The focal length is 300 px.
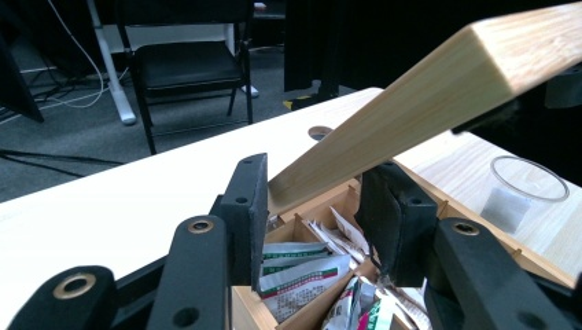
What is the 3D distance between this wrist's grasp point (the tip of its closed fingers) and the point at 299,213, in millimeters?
158

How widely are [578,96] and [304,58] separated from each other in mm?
1493

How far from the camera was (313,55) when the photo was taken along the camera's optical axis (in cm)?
162.1

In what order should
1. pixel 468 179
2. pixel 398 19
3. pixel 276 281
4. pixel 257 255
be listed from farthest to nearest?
1. pixel 398 19
2. pixel 468 179
3. pixel 276 281
4. pixel 257 255

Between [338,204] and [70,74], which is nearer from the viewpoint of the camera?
[338,204]

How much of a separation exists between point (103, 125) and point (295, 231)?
1612mm

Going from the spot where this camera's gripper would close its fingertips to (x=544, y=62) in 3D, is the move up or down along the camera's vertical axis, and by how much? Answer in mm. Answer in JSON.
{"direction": "up", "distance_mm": 25}

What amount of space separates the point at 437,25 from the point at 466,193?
3.002 feet

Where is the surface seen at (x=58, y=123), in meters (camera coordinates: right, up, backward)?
(-1.194, 0.215, -1.516)

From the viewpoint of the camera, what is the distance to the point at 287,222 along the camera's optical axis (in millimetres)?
258

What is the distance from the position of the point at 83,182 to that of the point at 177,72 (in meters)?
0.856

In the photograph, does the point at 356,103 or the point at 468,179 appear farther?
the point at 356,103

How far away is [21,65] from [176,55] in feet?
3.895

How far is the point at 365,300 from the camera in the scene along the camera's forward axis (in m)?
0.211

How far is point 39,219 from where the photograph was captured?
0.327 metres

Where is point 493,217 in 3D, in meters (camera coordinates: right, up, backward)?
(0.233, -0.061, -0.340)

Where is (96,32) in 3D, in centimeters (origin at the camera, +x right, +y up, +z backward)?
(-100.4, 68.5, -152.7)

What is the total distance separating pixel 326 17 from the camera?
1.497 m

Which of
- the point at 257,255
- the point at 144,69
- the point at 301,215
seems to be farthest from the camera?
the point at 144,69

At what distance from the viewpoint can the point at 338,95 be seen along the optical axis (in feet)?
6.028

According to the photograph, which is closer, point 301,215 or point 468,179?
point 301,215

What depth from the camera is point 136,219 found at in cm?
33.8

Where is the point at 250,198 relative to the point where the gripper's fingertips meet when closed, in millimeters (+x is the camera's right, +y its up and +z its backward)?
(-20, -1, 38)

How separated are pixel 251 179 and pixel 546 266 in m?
0.289

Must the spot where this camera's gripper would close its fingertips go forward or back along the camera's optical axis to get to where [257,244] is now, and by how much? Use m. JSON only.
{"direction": "back", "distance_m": 0.035}

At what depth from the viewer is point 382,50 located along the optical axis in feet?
4.455

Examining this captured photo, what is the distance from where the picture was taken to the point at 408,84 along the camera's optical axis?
0.057 meters
